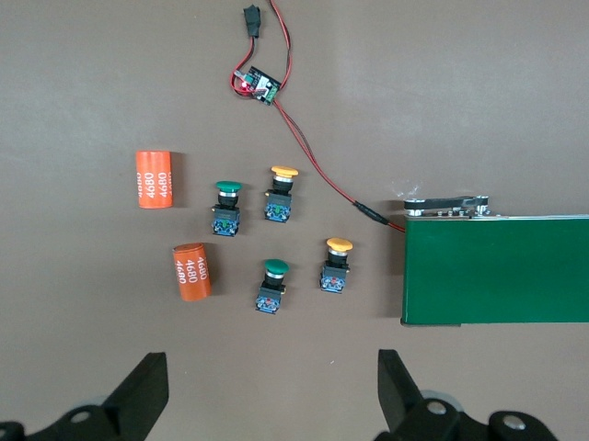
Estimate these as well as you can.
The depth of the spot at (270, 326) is 58.3cm.
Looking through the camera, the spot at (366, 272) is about 56.0cm away.
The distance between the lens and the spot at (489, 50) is 49.0cm.
